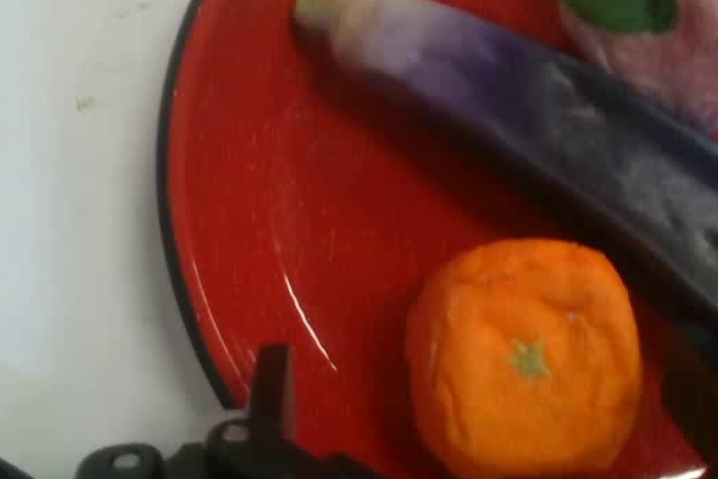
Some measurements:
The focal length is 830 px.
### Nudge the orange fruit at pixel (526, 352) a little leftward in the picture: are the eggplant and the orange fruit at pixel (526, 352) then closer together or further apart?
further apart

### Which would be the incorrect pick if the instruction was 'take the one on the left in this view', the orange fruit at pixel (526, 352) or the eggplant?
the eggplant

